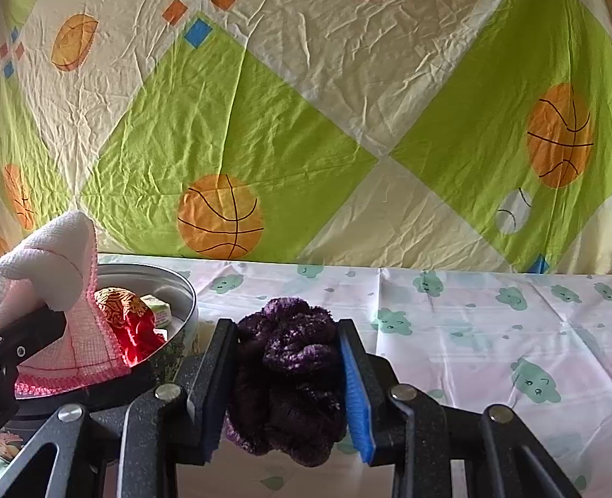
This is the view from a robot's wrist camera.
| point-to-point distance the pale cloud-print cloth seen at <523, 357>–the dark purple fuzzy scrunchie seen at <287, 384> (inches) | 10.9 |
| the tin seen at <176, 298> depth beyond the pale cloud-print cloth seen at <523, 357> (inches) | 3.1 |
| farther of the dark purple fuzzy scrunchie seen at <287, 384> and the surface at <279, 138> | surface at <279, 138> |
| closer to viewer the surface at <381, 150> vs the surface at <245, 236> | surface at <381, 150> |
